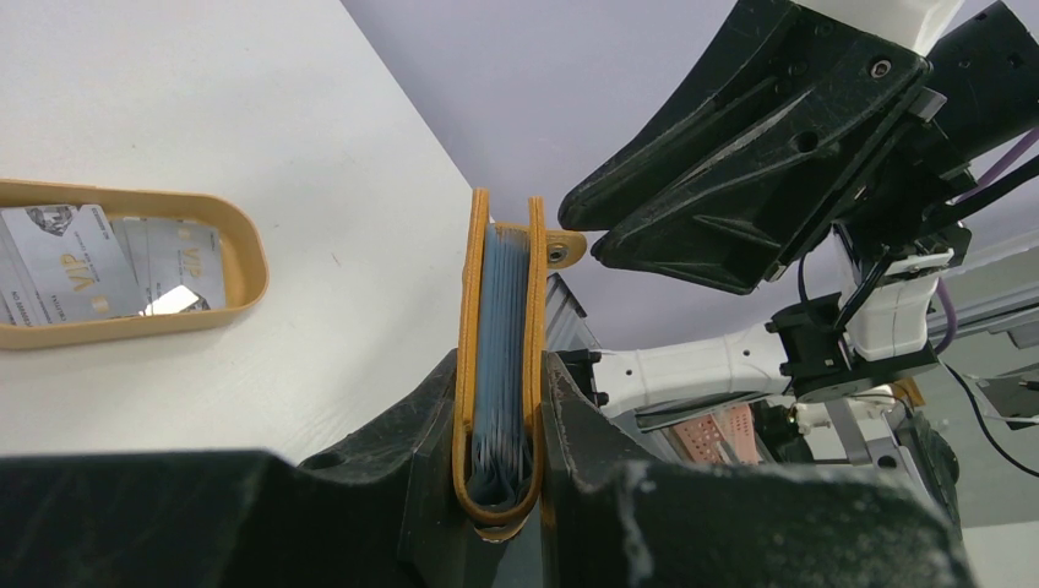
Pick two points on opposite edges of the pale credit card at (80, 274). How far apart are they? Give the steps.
Real size ≈ 8.5 cm
Endpoints: (50, 205), (100, 319)
Size in pixels = √((100 - 50)² + (319 - 205)²) = 124 px
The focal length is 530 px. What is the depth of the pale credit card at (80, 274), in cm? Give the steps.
Distance = focal length · real size / size in pixels = 530 · 8.5 / 124 = 36.3 cm
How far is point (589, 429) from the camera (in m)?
0.09
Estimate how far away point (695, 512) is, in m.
0.03
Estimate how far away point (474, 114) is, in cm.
79.4
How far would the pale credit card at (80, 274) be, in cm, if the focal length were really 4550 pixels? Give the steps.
Distance = focal length · real size / size in pixels = 4550 · 8.5 / 124 = 311.9 cm
